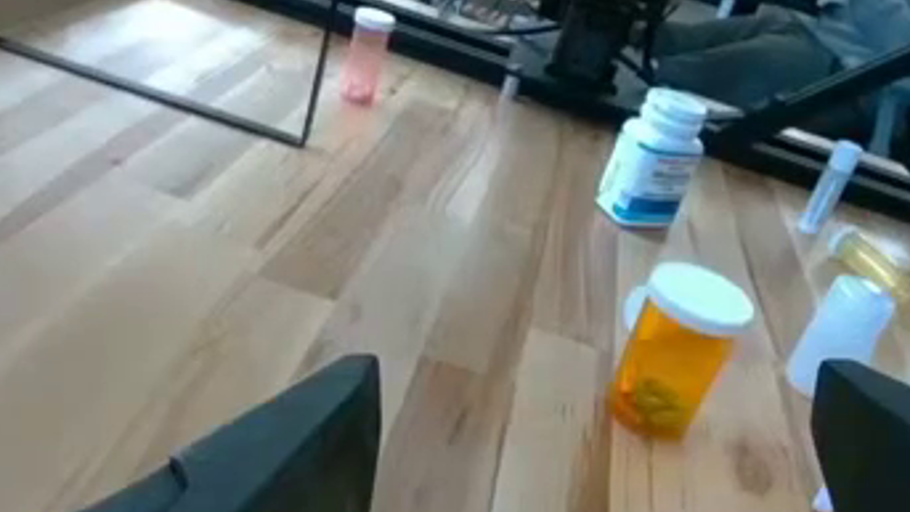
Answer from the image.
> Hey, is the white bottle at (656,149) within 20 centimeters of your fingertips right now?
No.
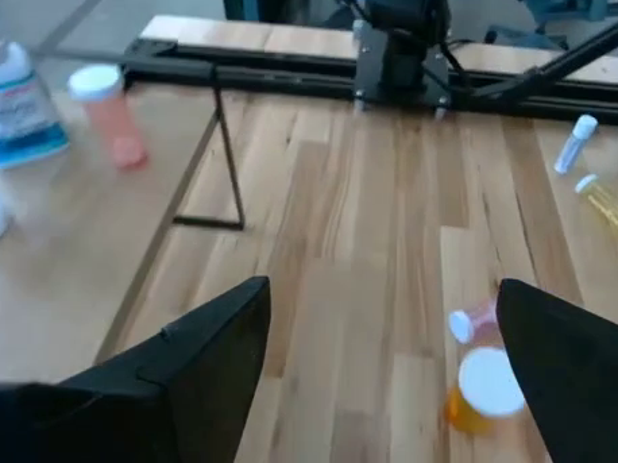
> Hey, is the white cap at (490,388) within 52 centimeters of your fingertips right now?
Yes.
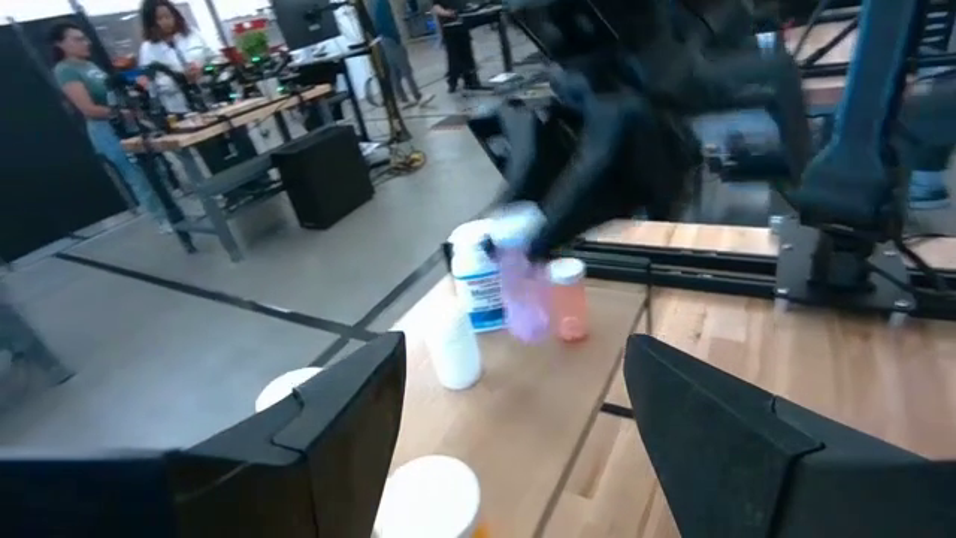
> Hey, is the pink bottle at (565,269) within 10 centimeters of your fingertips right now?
No.
